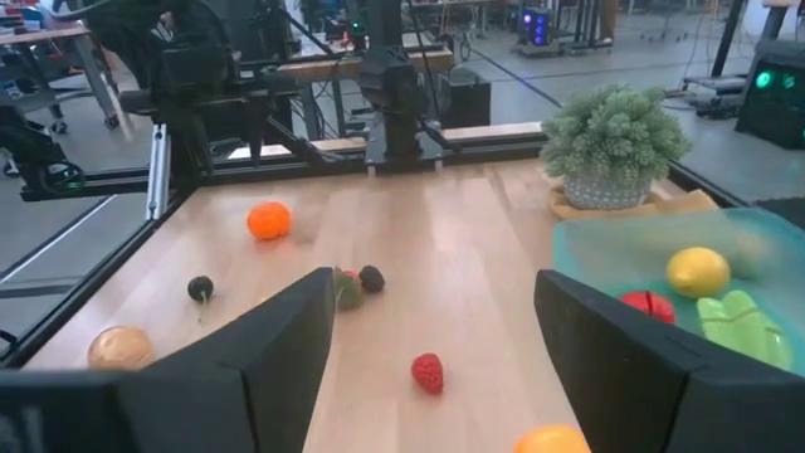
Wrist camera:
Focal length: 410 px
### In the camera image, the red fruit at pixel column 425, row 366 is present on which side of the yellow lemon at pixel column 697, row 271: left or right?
Left.

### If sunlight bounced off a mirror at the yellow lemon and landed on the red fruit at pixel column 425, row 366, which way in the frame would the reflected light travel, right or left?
Left.

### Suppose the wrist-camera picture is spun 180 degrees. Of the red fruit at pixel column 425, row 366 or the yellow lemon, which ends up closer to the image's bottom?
The yellow lemon.

